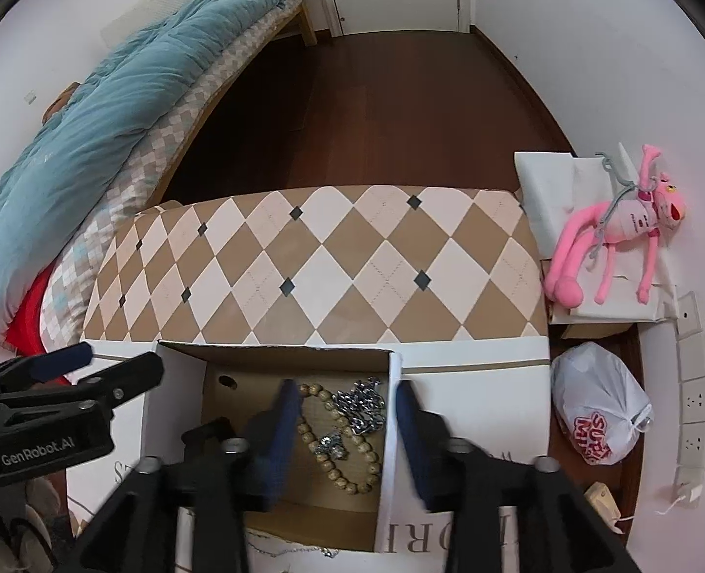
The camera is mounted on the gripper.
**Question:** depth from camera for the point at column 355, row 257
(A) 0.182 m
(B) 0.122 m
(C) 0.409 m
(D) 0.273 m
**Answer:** D

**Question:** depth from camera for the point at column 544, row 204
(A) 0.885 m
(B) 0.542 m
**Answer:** B

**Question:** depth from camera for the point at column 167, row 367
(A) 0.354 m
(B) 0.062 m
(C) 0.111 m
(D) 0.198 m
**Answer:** D

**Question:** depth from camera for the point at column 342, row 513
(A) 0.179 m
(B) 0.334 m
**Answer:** A

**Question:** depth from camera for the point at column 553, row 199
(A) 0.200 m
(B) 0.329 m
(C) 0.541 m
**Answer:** C

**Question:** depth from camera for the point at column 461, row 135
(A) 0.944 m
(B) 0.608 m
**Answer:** A

